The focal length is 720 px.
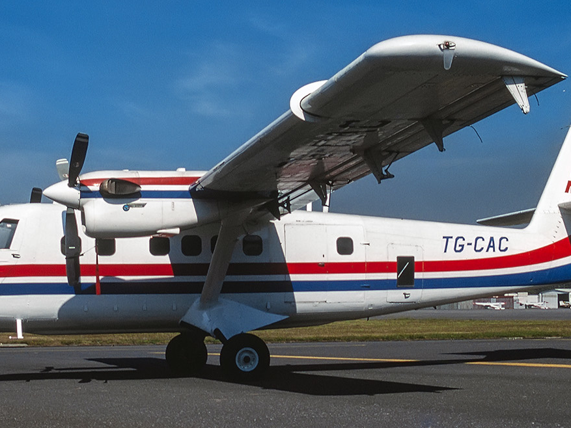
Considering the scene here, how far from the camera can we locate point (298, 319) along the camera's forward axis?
14547 millimetres

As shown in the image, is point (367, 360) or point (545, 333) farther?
point (545, 333)

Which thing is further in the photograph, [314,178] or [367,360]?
[367,360]

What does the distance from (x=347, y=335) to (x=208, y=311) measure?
16.4 metres

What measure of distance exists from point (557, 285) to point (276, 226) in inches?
265

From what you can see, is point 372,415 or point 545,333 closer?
point 372,415

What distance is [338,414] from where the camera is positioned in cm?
825

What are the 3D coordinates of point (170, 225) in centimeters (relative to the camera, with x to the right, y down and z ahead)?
(-195, 19, 1218)

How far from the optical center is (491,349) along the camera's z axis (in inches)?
756

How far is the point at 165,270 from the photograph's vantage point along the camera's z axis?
45.1 feet

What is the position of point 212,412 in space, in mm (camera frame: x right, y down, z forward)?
(-856, 2334, 8366)

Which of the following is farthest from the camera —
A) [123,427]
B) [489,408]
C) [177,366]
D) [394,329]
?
[394,329]

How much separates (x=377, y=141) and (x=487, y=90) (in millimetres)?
2382

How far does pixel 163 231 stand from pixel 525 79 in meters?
6.54

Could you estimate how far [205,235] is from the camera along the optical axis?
46.4ft

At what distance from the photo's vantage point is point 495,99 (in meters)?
9.28

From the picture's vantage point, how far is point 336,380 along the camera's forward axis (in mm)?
12291

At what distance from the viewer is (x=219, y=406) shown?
8.90 meters

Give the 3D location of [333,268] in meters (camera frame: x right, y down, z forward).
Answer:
(0.97, 1.11, 14.71)

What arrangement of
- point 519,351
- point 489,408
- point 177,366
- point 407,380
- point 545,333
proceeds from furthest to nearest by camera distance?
point 545,333, point 519,351, point 177,366, point 407,380, point 489,408

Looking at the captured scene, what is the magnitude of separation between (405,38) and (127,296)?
26.2ft

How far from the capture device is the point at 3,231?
13242 mm

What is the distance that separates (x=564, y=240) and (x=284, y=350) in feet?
28.0
